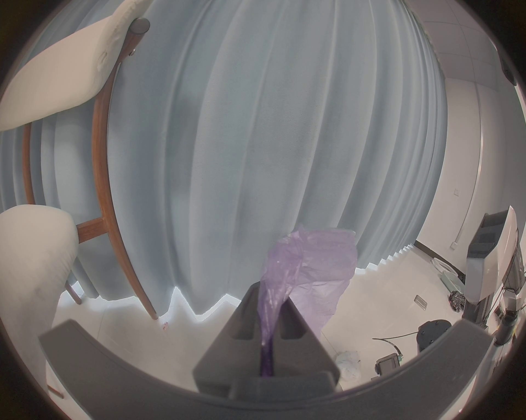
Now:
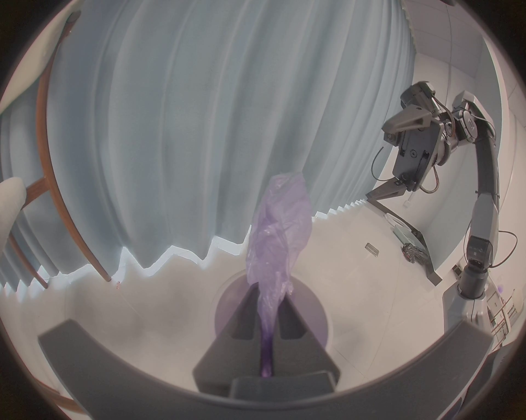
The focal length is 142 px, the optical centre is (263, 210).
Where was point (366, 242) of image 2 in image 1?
[415, 294]
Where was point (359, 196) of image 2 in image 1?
[407, 242]
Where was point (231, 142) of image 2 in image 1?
[305, 202]
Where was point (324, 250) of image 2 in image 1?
[375, 305]
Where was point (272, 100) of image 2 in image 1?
[349, 164]
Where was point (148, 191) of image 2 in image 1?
[218, 246]
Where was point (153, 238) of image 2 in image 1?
[212, 288]
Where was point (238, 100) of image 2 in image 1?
[314, 161]
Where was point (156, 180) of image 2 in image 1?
[227, 236]
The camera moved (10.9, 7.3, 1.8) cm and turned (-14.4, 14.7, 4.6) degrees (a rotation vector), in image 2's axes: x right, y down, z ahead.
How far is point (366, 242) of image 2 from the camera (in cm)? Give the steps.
Same point in image 1: (415, 294)
Lens distortion: too large to triangulate
Depth by eye ≈ 95.4 cm
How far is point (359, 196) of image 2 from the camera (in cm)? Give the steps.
Same point in image 1: (407, 242)
Lens distortion: too large to triangulate
Depth by eye ≈ 156.7 cm
